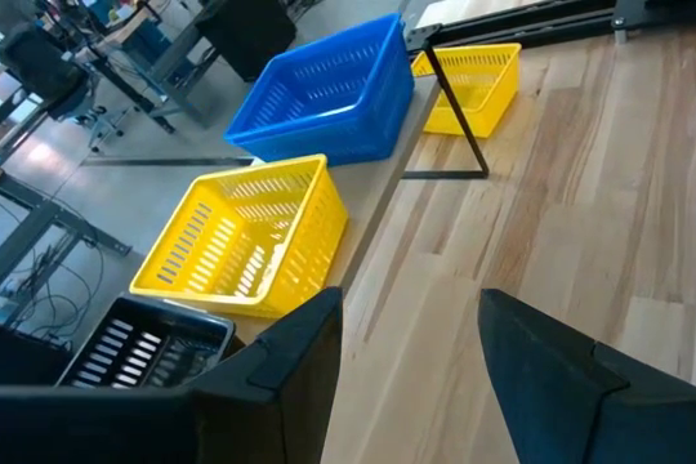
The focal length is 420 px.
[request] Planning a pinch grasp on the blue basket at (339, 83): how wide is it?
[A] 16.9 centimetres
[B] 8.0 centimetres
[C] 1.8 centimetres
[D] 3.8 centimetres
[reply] A
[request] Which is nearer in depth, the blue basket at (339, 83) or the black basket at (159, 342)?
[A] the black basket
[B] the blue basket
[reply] A
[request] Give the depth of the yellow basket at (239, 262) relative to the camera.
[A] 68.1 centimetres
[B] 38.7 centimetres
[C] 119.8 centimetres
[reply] B
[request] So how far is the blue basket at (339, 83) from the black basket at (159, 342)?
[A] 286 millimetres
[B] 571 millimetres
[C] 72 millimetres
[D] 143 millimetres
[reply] A
